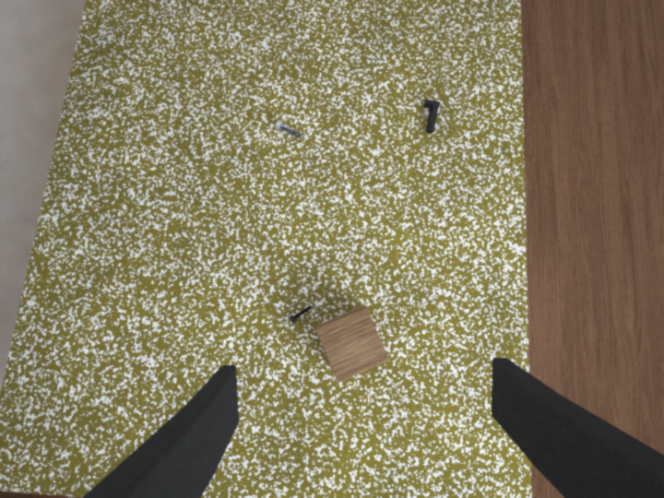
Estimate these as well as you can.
> How far off is the bolt at pixel [299, 314] from whoever took this picture? (in cm)
~32.1 centimetres
> how far away is the spot at pixel [306, 39] from the bolt at pixel [299, 314]
(in cm)
~31.6 centimetres
> Of the spot at pixel [197, 154] and the cube at pixel [351, 343], which one is farther from the camera?
the spot at pixel [197, 154]
> distance camera the hex key at pixel [432, 114]
(in cm)
~35.2 centimetres
> What's the range from the camera to the spot at pixel [134, 13]? (in cm)
~38.0 centimetres
